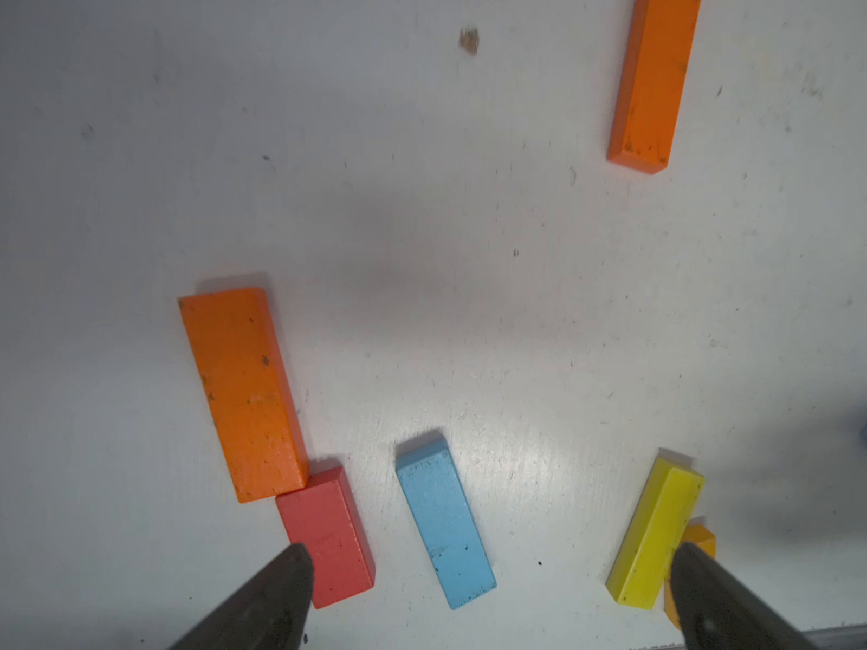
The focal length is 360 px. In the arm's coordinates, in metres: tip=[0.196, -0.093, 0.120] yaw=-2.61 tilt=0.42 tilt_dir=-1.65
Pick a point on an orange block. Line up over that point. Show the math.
Orange block: pixel (228, 323)
Going straight down, the gripper lands at: (422, 418)
Error right in the image ≈ -0.085 m
Error up in the image ≈ 0.051 m
Image right, in the arm's axes = (cos(yaw), sin(yaw)) = (cos(-2.61), sin(-2.61)) = (-0.862, -0.507)
Image up, in the arm's axes = (-sin(yaw), cos(yaw)) = (0.507, -0.862)
Move = error right × image right + error up × image up = -0.085 × (-0.862, -0.507) + 0.051 × (0.507, -0.862) = (0.099, -0.001) m
New position = tip + move = (0.196, -0.093) + (0.099, -0.001) = (0.295, -0.094) m
Length of the move = √(0.099² + (-0.001)²) = 0.099 m
Lined up to begin with (within 0.02 m)? 0.099 ≥ 0.02, so no
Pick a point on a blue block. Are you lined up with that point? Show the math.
Blue block: pixel (427, 475)
Going straight down, the gripper lands at: (422, 418)
Error right in the image ≈ 0.001 m
Error up in the image ≈ -0.025 m
Image right, in the arm's axes = (cos(yaw), sin(yaw)) = (cos(-2.61), sin(-2.61)) = (-0.862, -0.507)
Image up, in the arm's axes = (-sin(yaw), cos(yaw)) = (0.507, -0.862)
Move = error right × image right + error up × image up = 0.001 × (-0.862, -0.507) + (-0.025) × (0.507, -0.862) = (-0.014, 0.021) m
New position = tip + move = (0.196, -0.093) + (-0.014, 0.021) = (0.182, -0.072) m
Length of the move = √((-0.014)² + 0.021²) = 0.025 m
Lined up (within 0.02 m)? 0.025 ≥ 0.02, so no
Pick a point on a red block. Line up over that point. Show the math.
Red block: pixel (319, 511)
Going straight down, the gripper lands at: (422, 418)
Error right in the image ≈ -0.053 m
Error up in the image ≈ -0.037 m
Image right, in the arm's axes = (cos(yaw), sin(yaw)) = (cos(-2.61), sin(-2.61)) = (-0.862, -0.507)
Image up, in the arm's axes = (-sin(yaw), cos(yaw)) = (0.507, -0.862)
Move = error right × image right + error up × image up = -0.053 × (-0.862, -0.507) + (-0.037) × (0.507, -0.862) = (0.027, 0.059) m
New position = tip + move = (0.196, -0.093) + (0.027, 0.059) = (0.223, -0.034) m
Length of the move = √(0.027² + 0.059²) = 0.065 m
Lined up to begin with (within 0.02 m)? 0.065 ≥ 0.02, so no
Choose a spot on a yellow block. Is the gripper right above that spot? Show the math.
Yellow block: pixel (673, 488)
Going straight down, the gripper lands at: (422, 418)
Error right in the image ≈ 0.154 m
Error up in the image ≈ -0.050 m
Image right, in the arm's axes = (cos(yaw), sin(yaw)) = (cos(-2.61), sin(-2.61)) = (-0.862, -0.507)
Image up, in the arm's axes = (-sin(yaw), cos(yaw)) = (0.507, -0.862)
Move = error right × image right + error up × image up = 0.154 × (-0.862, -0.507) + (-0.050) × (0.507, -0.862) = (-0.158, -0.035) m
New position = tip + move = (0.196, -0.093) + (-0.158, -0.035) = (0.038, -0.128) m
Length of the move = √((-0.158)² + (-0.035)²) = 0.162 m
Lined up (within 0.02 m)? 0.162 ≥ 0.02, so no
